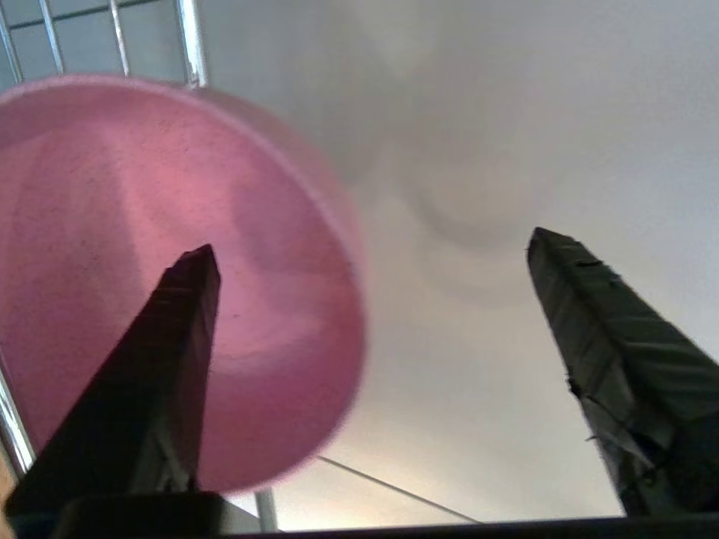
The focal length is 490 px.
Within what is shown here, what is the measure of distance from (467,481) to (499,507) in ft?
0.075

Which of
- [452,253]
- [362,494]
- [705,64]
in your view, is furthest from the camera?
[362,494]

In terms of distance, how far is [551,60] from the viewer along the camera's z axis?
0.181m

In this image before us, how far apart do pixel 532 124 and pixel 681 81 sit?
49 mm

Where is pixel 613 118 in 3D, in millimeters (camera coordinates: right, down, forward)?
(92, -55, 179)

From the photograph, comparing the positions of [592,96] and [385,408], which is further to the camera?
[385,408]

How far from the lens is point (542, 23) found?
17.8 cm

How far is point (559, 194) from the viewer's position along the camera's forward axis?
200mm

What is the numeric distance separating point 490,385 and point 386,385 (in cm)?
6.6

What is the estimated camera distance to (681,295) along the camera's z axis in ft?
0.629

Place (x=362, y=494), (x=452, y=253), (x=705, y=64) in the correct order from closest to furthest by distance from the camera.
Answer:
(x=705, y=64) → (x=452, y=253) → (x=362, y=494)

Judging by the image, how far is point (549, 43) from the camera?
179 mm

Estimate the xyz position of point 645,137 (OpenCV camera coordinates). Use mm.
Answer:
(102, -47, 176)

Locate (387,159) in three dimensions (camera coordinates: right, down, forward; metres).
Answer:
(0.013, -0.053, 0.235)

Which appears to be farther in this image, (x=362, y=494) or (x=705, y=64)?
(x=362, y=494)

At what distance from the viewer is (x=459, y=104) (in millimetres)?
206

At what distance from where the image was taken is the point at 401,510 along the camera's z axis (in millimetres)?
341

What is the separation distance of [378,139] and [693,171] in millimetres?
126

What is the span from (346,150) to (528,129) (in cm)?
8.9

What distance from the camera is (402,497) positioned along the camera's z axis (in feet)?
1.101

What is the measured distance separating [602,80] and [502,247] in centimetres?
7.7

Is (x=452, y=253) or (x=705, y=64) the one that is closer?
(x=705, y=64)

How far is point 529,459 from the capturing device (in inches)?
10.40
